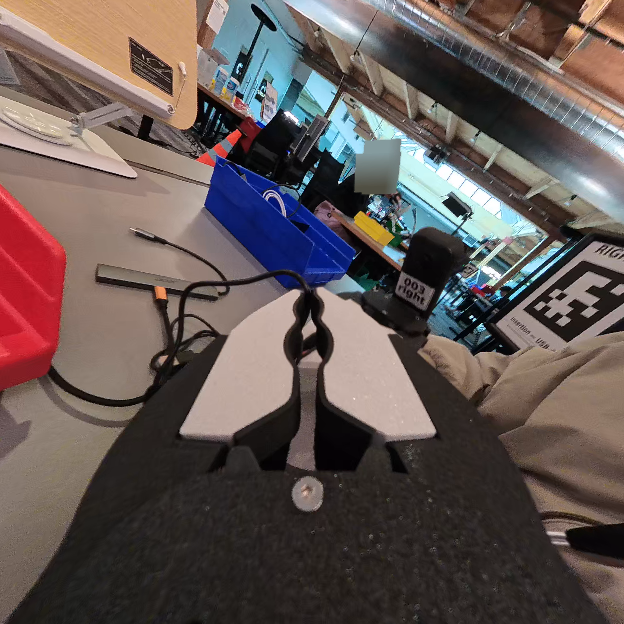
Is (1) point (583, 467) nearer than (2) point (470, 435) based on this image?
No

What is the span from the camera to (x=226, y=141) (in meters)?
1.94

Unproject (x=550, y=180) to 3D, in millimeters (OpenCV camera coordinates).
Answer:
(4397, -2428, 4836)

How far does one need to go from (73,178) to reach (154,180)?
0.557 ft

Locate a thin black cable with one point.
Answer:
(236, 282)

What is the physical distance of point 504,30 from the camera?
307.0cm

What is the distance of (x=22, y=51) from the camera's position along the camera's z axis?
0.897 ft

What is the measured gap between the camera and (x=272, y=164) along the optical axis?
10.261ft

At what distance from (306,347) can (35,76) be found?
12.733ft

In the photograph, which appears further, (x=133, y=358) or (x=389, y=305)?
(x=389, y=305)

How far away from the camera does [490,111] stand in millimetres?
3329

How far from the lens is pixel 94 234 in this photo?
29.9 cm

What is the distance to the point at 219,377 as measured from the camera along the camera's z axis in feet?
0.26

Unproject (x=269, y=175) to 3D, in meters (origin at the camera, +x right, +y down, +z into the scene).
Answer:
(-0.527, -1.706, 3.276)

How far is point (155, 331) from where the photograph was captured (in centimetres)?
24.8

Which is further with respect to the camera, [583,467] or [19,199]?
[19,199]

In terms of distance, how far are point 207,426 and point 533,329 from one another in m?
0.74

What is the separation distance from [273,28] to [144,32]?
503.7 cm
